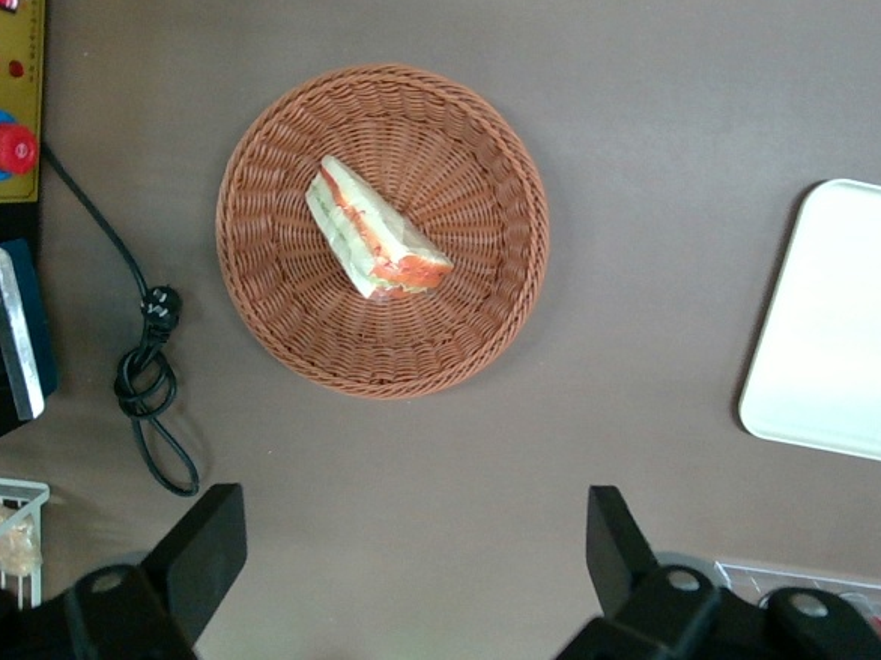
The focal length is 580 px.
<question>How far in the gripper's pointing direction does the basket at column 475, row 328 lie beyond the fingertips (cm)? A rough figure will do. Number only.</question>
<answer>39</answer>
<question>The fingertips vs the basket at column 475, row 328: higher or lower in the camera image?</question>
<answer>Lower.</answer>
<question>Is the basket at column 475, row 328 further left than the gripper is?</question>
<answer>Nope.</answer>
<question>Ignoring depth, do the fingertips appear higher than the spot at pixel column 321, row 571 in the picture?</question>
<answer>Yep.</answer>
